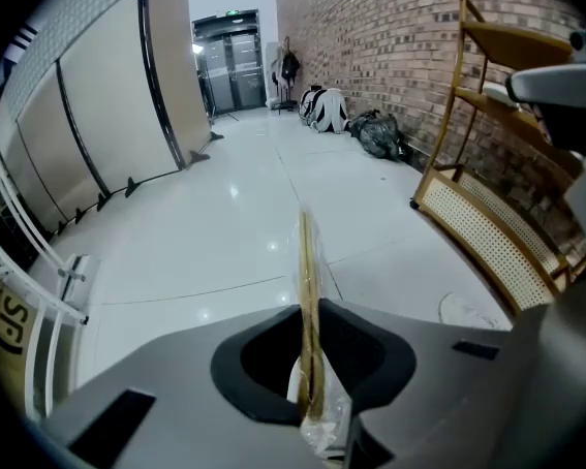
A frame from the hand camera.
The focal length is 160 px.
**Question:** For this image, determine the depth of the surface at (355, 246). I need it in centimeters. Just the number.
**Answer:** 42.8

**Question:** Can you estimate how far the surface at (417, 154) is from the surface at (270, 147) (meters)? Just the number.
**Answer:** 1.003

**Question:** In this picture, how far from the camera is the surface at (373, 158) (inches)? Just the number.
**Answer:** 33.3

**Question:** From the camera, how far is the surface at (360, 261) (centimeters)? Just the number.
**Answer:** 39.3

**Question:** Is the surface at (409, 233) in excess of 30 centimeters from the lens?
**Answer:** yes

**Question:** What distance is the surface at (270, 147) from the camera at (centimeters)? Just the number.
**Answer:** 106.4

